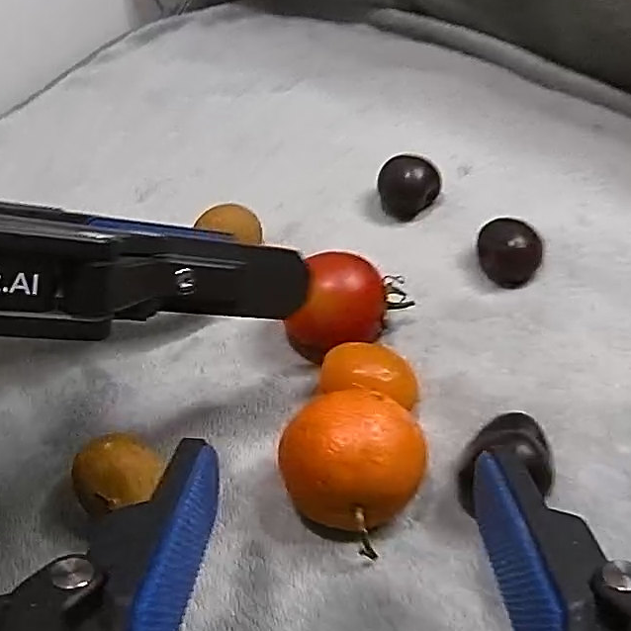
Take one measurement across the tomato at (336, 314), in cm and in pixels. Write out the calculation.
Real size ≈ 3.5 cm
Opposite edges: (320, 361), (358, 256)
Size in the image = √((358 - 320)² + (361 - 256)²) = 112 px
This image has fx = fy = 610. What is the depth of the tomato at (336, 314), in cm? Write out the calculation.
Distance from the camera = focal length × real size / size in the image = 610 × 3.5 / 112 = 19.1 cm
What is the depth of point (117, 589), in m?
0.07
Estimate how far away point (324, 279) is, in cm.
18.2
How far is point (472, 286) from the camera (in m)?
0.21
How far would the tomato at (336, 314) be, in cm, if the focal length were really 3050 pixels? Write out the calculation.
Distance from the camera = focal length × real size / size in the image = 3050 × 3.5 / 112 = 95.3 cm
